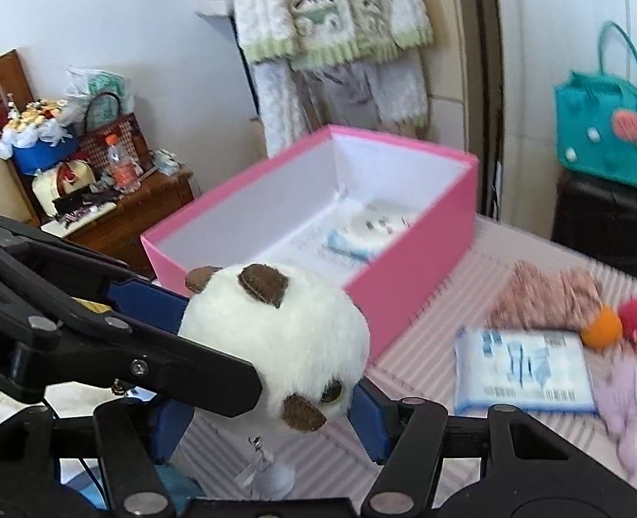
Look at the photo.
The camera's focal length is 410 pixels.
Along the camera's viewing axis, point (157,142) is 1443 mm out.
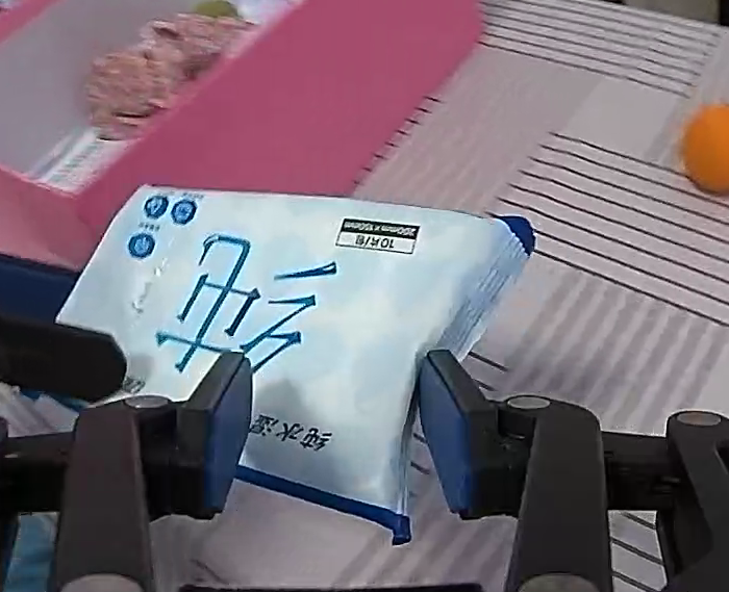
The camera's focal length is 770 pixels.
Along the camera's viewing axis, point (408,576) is 265 mm out.
